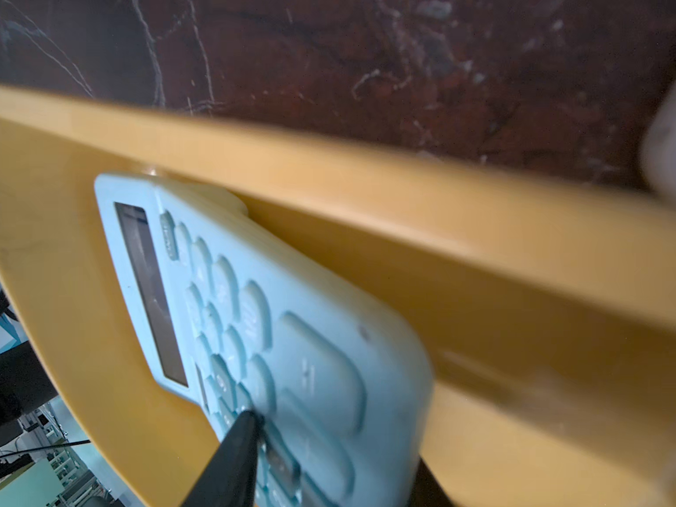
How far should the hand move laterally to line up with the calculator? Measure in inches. 0.6 inches left
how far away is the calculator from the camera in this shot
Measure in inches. 3.0 inches
